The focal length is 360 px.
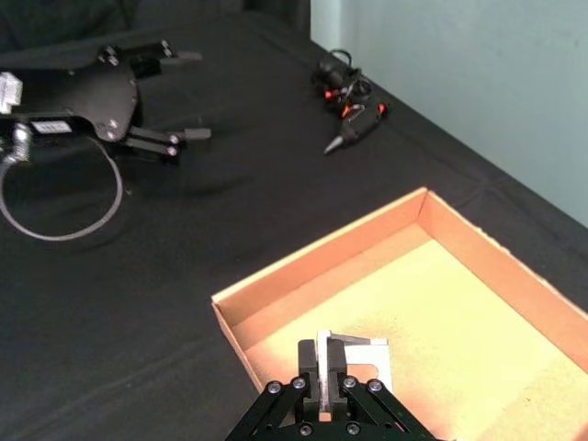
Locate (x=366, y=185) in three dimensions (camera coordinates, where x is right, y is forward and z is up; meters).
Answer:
(0.075, 0.372, 0.037)

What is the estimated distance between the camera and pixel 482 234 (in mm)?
280

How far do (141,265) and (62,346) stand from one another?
0.259ft

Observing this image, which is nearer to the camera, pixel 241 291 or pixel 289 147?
pixel 241 291

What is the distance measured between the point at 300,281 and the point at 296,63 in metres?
0.385

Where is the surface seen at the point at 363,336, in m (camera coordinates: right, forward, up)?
(0.051, 0.262, -0.084)

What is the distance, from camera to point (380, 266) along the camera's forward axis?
0.304 metres

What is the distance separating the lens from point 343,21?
94.6 cm

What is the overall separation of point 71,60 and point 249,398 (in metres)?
0.575

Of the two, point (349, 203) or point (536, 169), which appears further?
point (536, 169)

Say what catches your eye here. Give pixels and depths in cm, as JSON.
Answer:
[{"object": "angle iron", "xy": [364, 358], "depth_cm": 15.2}]

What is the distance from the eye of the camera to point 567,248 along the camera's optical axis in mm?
322

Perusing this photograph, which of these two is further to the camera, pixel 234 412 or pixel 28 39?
pixel 28 39

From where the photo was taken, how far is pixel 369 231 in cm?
29.9

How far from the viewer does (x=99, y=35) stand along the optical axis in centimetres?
66.4

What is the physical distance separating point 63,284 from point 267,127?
26.9 centimetres

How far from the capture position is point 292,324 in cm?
26.8

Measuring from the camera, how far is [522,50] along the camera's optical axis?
22.94 inches
